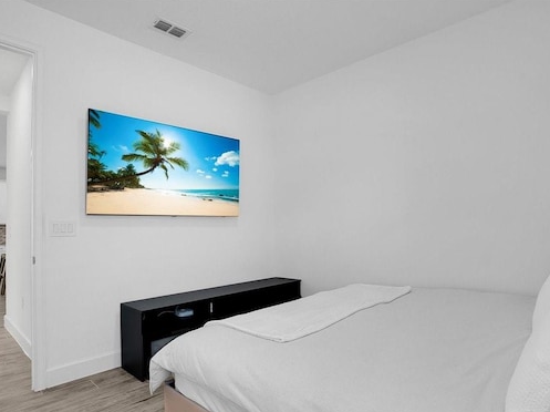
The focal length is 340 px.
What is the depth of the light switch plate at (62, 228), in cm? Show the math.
Opposite edges: (50, 229), (75, 229)
Real size ~ 18.6 cm
Apparent size = 75 - 50 = 25 px
Distance from the camera = focal length * real size / apparent size = 340 * 18.6 / 25 = 253.0 cm
